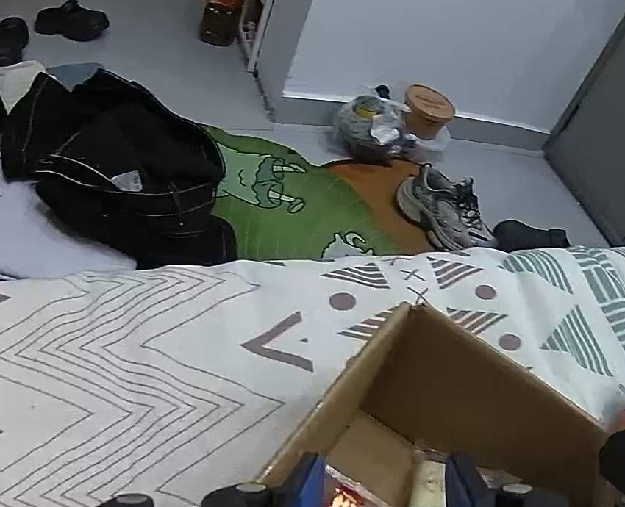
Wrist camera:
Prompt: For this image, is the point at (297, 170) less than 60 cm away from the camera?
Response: No.

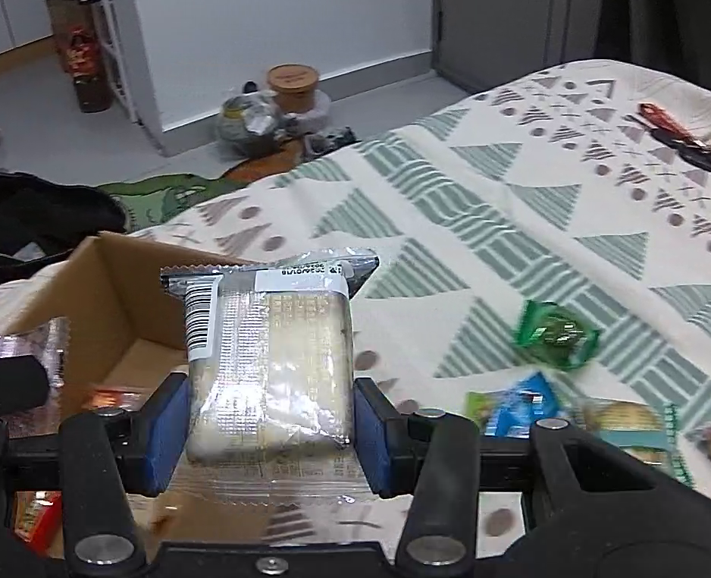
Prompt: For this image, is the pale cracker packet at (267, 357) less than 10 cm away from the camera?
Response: No.

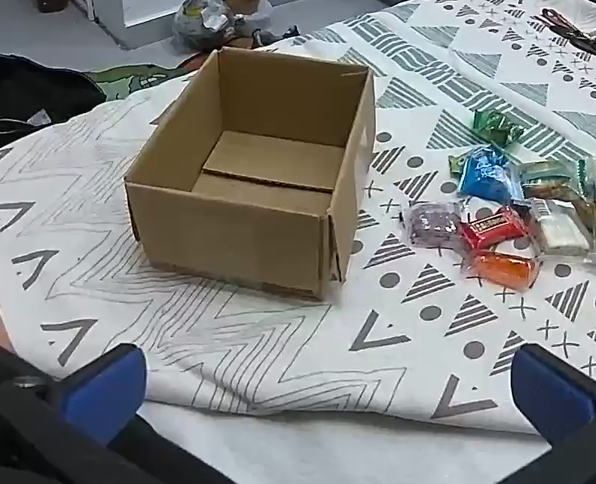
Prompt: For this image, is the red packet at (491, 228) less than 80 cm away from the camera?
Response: Yes.

